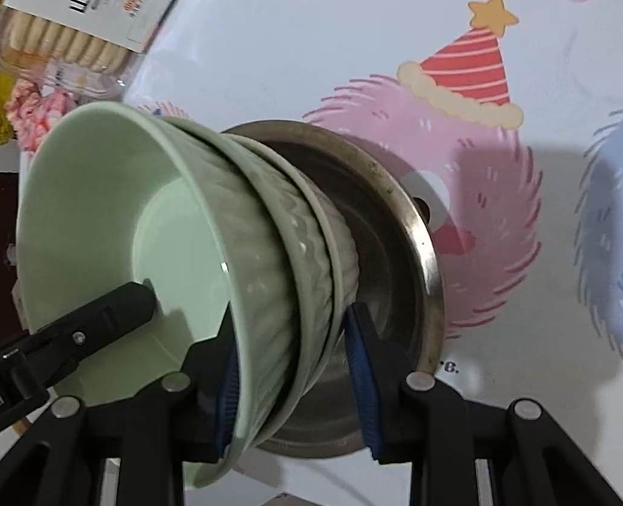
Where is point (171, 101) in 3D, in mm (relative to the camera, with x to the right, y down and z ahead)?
(-118, -127, 277)

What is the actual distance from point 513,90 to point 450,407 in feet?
0.56

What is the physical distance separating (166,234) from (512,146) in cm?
17.5

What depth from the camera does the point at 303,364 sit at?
0.298ft

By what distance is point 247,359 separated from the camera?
7.3 centimetres

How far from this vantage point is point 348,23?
201 mm

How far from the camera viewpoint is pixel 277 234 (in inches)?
3.46

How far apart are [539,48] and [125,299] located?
24.3cm

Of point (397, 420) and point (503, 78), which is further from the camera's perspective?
point (503, 78)

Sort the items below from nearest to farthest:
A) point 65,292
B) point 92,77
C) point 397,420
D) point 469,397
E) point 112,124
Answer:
point 397,420 < point 112,124 < point 65,292 < point 469,397 < point 92,77

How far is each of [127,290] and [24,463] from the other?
101 millimetres

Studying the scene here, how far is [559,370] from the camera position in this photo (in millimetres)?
169

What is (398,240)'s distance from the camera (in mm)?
171

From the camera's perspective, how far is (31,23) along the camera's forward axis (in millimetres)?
200

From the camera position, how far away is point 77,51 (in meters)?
0.25

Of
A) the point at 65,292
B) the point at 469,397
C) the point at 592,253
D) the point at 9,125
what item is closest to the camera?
the point at 65,292

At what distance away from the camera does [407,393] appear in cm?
7.6

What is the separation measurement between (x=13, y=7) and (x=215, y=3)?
180mm

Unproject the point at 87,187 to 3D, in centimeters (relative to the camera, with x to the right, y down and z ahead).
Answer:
(-8.4, -2.3, 11.9)

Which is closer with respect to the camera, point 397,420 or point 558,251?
point 397,420

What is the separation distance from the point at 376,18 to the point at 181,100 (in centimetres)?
17.0

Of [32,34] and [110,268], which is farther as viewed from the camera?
[32,34]

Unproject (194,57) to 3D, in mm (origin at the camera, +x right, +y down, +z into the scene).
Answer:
(-95, -159, 261)
